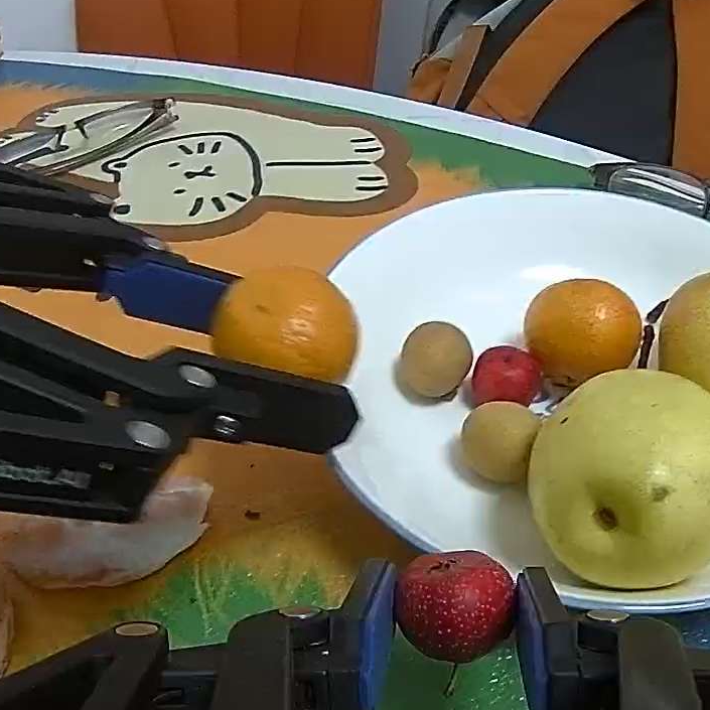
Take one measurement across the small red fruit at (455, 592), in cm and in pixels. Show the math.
True size ≈ 2.1 cm
Endpoints: (455, 552), (455, 663)
Apparent size = 663 − 552 = 111 px
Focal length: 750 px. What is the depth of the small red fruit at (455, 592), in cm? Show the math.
Distance = focal length × true size ÷ apparent size = 750 × 2.1 ÷ 111 = 14.2 cm
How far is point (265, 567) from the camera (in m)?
0.224
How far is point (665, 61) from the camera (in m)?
0.614
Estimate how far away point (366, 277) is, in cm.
27.4
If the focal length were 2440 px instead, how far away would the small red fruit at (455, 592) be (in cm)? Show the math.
Distance = focal length × true size ÷ apparent size = 2440 × 2.1 ÷ 111 = 46.2 cm
